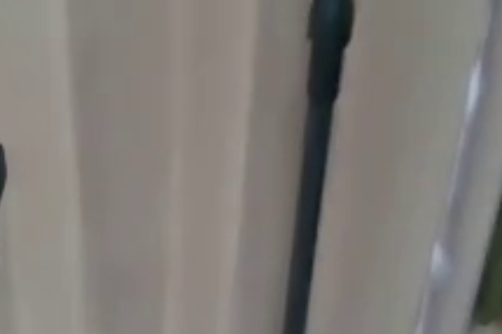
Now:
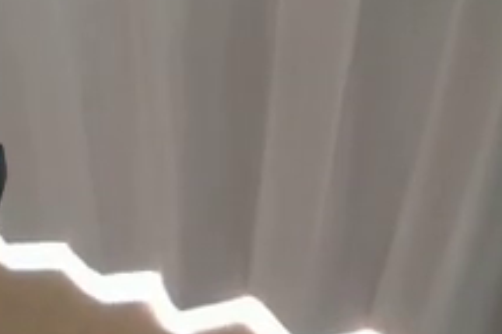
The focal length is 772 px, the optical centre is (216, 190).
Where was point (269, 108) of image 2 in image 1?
[13, 279]
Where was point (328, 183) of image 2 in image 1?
out of view
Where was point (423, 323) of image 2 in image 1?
out of view
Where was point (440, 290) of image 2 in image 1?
out of view
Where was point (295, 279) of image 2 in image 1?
out of view
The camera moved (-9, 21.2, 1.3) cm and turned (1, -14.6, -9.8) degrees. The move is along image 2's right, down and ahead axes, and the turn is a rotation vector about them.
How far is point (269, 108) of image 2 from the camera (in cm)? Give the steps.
Match in image 1: (13, 279)
Lens distortion: small
Without the rotation = (13, 279) rotated by (-1, 14.6, 9.8) degrees = (200, 271)
Disparity in y = 271 − 108 = 163 px
Pixels from centre = 271 − 190 = 81 px
Depth = (focal length × move down − pixels from centre × move ahead) ÷ disparity = (772 × 21.2 − 81 × 1.3) ÷ 163 = (16366.4 − 105.3) ÷ 163 = 16261.1 ÷ 163 = 99.8 cm
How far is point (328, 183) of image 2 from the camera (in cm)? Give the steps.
Match in image 1: out of view, so can't triangulate
Estimated depth ≈ 98.2 cm
